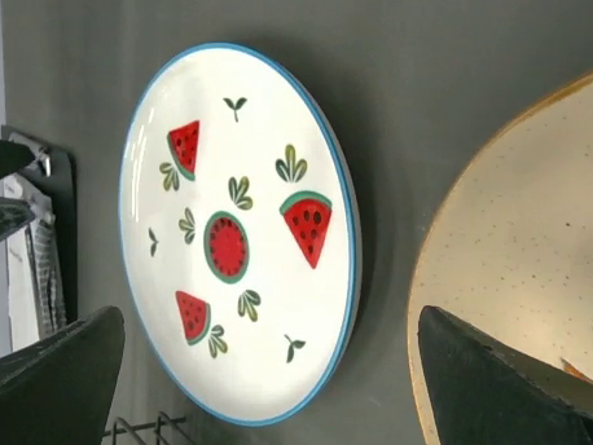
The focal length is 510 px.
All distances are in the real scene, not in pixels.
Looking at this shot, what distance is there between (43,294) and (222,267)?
25.6cm

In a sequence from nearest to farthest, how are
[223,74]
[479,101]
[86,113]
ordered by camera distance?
[479,101]
[223,74]
[86,113]

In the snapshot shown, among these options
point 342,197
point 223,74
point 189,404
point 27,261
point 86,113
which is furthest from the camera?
point 27,261

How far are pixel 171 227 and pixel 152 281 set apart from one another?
4.5cm

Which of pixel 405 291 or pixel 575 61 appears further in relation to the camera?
pixel 405 291

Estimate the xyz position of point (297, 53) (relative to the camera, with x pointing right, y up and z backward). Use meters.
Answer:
(0.000, 0.080, -0.246)

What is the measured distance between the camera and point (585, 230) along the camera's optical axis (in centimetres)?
15.3

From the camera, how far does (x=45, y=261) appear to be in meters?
0.456

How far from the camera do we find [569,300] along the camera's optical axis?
0.159 metres

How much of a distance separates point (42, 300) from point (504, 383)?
1.516 feet

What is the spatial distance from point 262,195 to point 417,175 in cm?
8.8

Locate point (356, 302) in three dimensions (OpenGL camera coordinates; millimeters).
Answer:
(26, -34, -218)

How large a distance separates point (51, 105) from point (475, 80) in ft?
1.358

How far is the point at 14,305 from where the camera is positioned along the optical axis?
0.594m

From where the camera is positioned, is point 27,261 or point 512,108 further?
point 27,261

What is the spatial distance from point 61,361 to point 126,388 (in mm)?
349

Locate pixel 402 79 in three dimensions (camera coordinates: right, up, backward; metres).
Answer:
(0.042, 0.057, -0.207)

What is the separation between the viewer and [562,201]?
0.154 metres

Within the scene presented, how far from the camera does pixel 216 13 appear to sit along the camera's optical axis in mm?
285

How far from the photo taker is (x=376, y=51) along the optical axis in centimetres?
21.4

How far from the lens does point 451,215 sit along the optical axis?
17.0 centimetres

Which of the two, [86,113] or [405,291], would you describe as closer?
[405,291]

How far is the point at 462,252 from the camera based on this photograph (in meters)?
0.171
